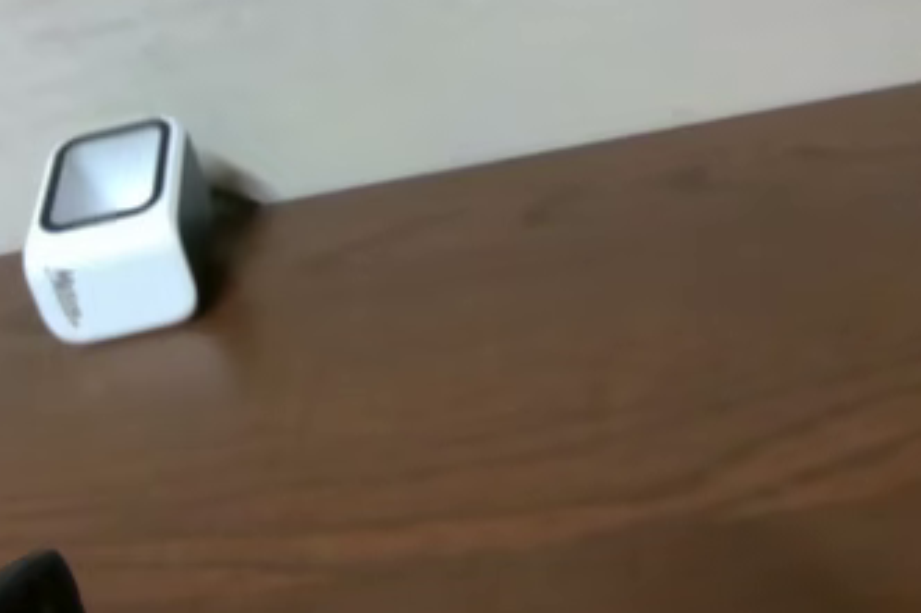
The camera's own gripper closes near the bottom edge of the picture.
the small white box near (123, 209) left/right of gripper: left
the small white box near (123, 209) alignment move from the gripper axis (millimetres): left by 209; down by 94
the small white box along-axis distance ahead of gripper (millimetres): 380
